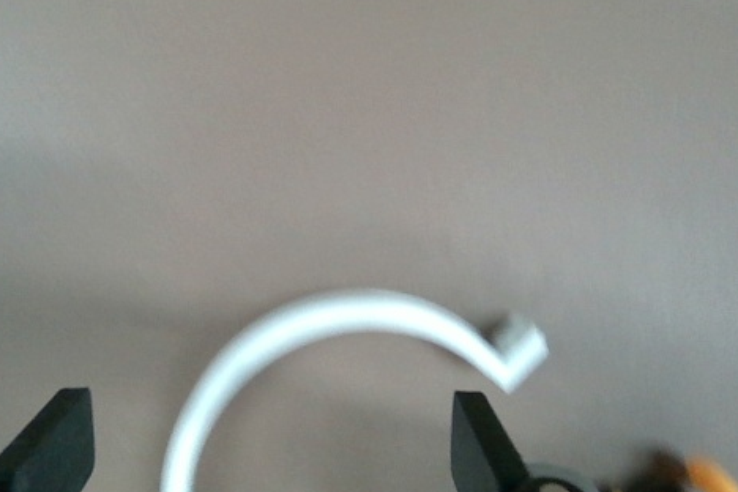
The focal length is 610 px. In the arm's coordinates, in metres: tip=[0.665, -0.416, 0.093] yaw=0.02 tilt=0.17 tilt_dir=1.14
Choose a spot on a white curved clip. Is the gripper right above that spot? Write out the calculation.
White curved clip: pixel (260, 342)
Where the gripper would land: (271, 364)
Offset right in the picture ~ -0.004 m
Offset up in the picture ~ 0.009 m
Picture right, in the arm's axes = (cos(yaw), sin(yaw)) = (cos(0.02), sin(0.02)) = (1.000, 0.020)
Picture up, in the arm's axes = (-sin(yaw), cos(yaw)) = (-0.020, 1.000)
Move = offset right * picture right + offset up * picture up = -0.004 * (1.000, 0.020) + 0.009 * (-0.020, 1.000) = (-0.004, 0.009) m
Target = tip + move = (0.665, -0.416) + (-0.004, 0.009) = (0.661, -0.407) m
Length of the move = sqrt((-0.004)**2 + 0.009**2) = 0.010 m
Lined up (within 0.02 m)? 0.010 < 0.02, so yes
